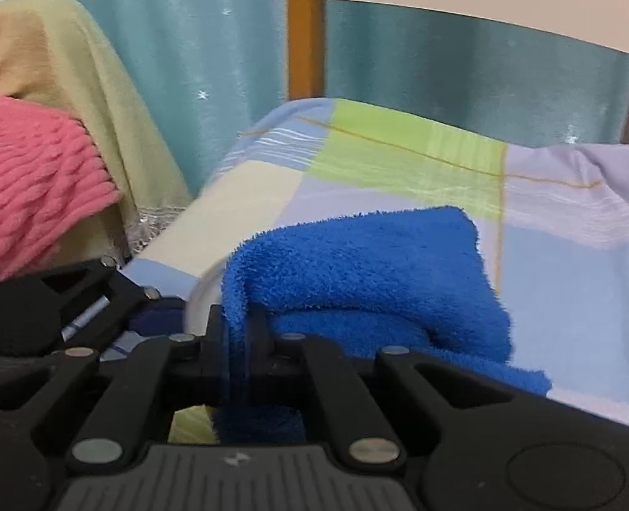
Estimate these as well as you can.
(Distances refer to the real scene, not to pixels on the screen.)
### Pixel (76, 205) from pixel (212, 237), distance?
274mm

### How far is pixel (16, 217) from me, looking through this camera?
452mm

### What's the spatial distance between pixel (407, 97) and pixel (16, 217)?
510mm

